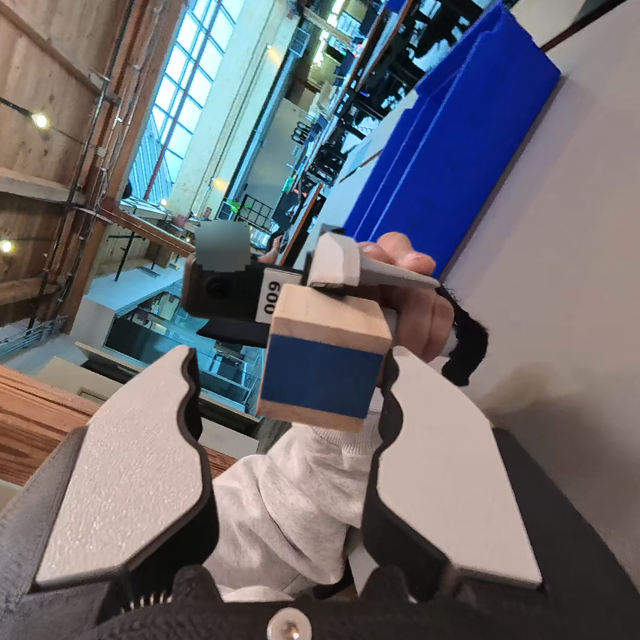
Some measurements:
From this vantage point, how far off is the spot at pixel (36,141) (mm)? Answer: 3961mm.
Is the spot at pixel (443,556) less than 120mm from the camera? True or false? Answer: True.
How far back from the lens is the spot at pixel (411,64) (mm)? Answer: 3830mm.
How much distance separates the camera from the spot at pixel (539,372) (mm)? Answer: 272mm.
